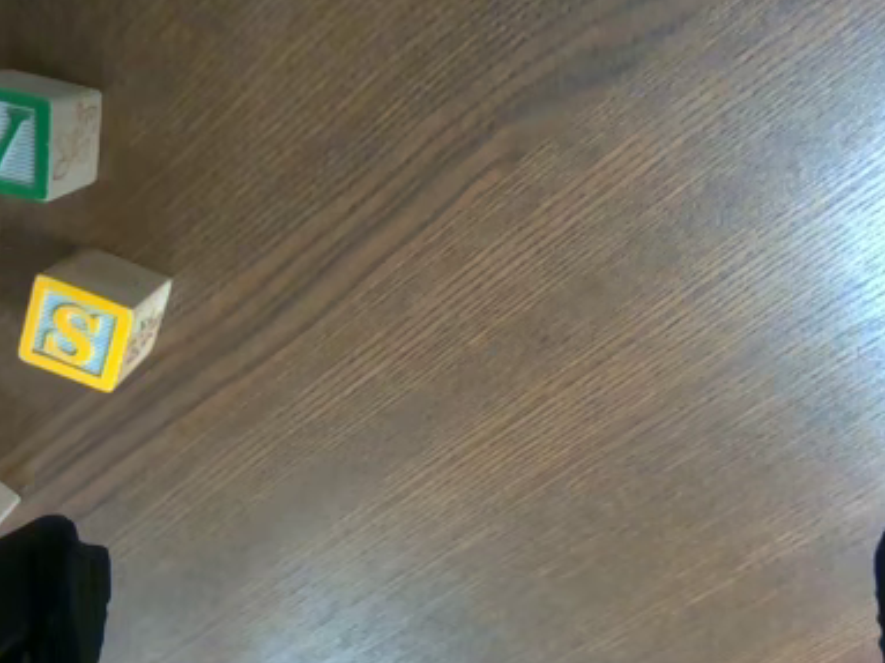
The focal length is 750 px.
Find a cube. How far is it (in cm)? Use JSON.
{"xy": [98, 301], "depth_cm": 22.1}
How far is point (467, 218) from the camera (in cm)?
24.1
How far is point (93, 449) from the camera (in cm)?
27.5
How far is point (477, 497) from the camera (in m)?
0.277
